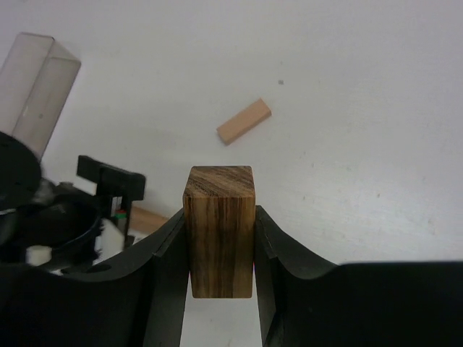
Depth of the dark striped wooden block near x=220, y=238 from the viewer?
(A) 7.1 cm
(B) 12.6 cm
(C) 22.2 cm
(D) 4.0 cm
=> B
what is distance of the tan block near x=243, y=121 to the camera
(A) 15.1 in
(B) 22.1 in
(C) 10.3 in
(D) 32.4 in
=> A
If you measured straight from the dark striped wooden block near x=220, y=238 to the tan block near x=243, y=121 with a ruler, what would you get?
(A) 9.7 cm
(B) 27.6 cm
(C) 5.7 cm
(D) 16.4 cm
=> B
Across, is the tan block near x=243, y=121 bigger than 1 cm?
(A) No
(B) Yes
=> B
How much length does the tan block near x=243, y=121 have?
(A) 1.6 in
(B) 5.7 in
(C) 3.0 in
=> C
